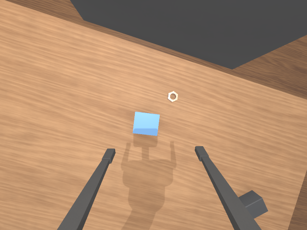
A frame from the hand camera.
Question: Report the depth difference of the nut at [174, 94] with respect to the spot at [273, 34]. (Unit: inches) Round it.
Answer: -9

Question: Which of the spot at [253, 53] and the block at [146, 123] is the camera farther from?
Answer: spot at [253, 53]

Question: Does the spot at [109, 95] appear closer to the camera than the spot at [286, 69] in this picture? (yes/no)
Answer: yes

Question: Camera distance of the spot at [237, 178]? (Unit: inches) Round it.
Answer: 16

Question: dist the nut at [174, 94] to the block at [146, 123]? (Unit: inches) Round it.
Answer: 4

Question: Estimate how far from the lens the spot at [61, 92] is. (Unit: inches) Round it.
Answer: 14

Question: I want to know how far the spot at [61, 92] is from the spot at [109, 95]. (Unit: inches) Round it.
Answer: 5

